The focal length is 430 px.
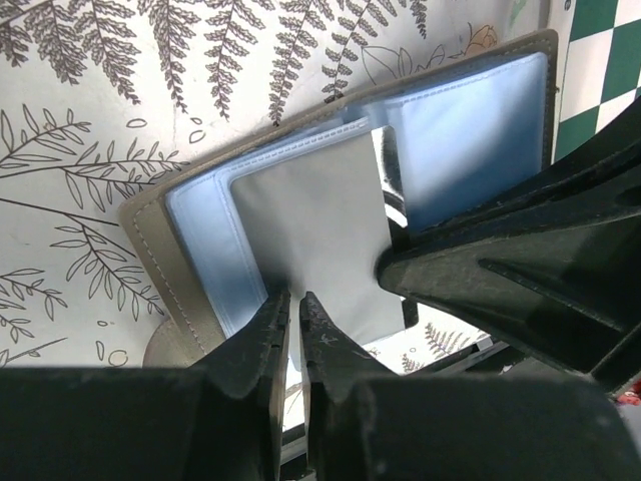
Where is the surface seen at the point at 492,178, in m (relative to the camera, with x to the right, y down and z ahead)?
(0.061, -0.022, 0.156)

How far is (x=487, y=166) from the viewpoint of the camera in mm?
152

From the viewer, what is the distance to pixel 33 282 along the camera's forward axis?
110 millimetres

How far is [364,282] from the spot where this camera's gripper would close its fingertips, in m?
0.028

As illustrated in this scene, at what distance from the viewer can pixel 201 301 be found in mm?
135

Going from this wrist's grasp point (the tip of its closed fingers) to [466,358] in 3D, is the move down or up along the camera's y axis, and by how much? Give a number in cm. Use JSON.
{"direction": "down", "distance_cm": 4.9}

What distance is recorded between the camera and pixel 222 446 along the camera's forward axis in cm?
5.0

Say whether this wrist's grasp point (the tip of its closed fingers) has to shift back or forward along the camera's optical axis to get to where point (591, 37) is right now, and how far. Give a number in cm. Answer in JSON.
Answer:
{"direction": "forward", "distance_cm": 6.3}

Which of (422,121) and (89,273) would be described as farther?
(422,121)

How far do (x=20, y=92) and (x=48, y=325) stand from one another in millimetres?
62

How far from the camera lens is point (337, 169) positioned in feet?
0.442

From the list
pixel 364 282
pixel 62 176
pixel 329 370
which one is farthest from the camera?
pixel 364 282

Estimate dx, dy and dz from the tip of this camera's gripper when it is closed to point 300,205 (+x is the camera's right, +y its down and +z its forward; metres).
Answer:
(0.004, -0.031, -0.013)

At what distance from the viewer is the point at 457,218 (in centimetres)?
15.6

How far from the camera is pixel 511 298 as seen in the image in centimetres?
15.4

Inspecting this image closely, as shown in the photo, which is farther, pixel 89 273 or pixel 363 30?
pixel 363 30

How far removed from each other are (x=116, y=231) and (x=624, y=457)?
0.118 metres

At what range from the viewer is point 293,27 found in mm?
127

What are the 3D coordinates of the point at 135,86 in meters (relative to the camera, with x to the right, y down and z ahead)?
(-0.048, -0.040, 0.108)

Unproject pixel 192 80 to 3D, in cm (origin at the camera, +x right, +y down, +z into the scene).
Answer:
(-3.5, -4.4, 11.6)

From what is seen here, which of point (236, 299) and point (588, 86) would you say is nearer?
point (236, 299)

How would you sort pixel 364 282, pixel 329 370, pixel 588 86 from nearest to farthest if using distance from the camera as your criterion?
pixel 329 370, pixel 364 282, pixel 588 86

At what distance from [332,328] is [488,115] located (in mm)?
88

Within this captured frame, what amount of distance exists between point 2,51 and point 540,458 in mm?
119

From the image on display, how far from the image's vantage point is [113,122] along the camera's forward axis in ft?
0.356

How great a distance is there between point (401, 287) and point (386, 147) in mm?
51

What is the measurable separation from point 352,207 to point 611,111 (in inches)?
7.62
